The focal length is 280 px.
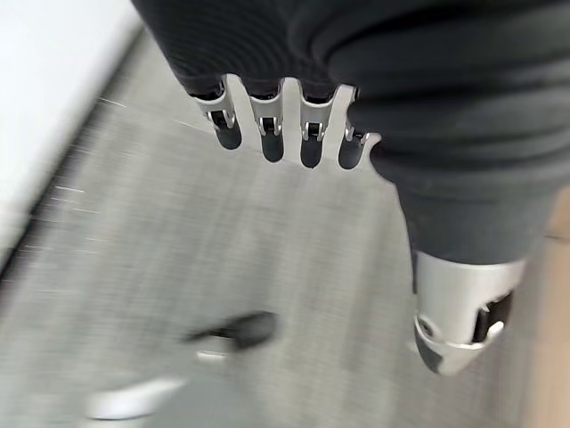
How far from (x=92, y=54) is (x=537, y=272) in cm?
115.1

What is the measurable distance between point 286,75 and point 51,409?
692mm

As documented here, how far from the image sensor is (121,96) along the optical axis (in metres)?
0.62

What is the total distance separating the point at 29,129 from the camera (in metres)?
0.48

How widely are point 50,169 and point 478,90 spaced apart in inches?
28.05

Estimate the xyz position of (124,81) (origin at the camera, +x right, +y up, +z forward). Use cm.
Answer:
(-37.4, 33.2, 63.1)

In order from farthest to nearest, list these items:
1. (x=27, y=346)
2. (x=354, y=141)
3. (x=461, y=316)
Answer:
1. (x=27, y=346)
2. (x=354, y=141)
3. (x=461, y=316)

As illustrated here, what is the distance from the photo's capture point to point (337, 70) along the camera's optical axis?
0.200 feet

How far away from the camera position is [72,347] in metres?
0.52

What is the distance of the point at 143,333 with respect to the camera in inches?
21.23

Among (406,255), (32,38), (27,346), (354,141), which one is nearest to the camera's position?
(354,141)

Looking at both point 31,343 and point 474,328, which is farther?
point 31,343

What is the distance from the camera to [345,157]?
176 mm

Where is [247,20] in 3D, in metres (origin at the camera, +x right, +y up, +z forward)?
(-0.009, 0.045, 0.060)

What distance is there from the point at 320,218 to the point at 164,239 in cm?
33.9

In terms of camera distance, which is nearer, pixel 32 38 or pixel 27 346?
pixel 32 38

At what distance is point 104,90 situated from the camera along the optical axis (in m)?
0.62

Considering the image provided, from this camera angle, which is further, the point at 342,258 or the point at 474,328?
the point at 342,258

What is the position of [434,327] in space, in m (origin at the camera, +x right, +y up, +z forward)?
(0.040, -0.027, 0.078)

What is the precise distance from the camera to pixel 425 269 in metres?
0.07

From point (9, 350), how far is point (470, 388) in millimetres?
930

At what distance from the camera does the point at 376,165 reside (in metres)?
0.07

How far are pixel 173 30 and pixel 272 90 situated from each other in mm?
56
